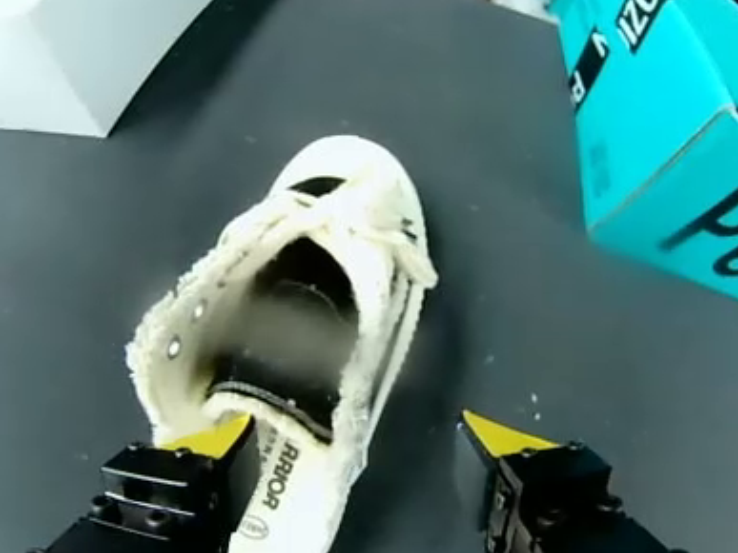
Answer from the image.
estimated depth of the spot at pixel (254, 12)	33.4 cm
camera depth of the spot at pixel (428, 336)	23.3 cm
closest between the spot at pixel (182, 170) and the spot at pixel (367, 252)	the spot at pixel (367, 252)
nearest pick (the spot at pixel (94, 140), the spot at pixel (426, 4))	the spot at pixel (94, 140)
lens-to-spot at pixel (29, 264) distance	22.9 cm
